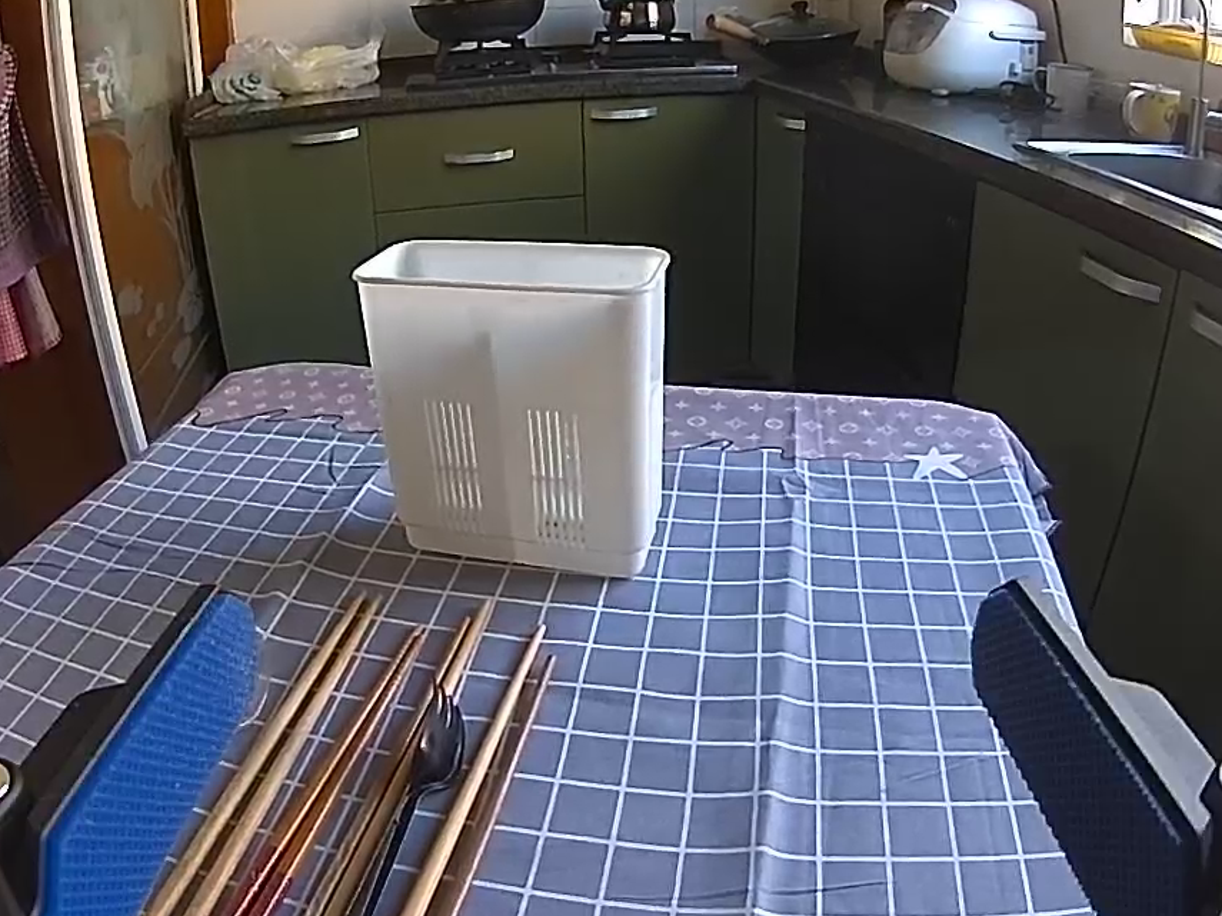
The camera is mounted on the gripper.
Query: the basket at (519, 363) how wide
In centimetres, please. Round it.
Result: 14 cm
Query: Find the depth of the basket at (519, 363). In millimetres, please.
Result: 394 mm
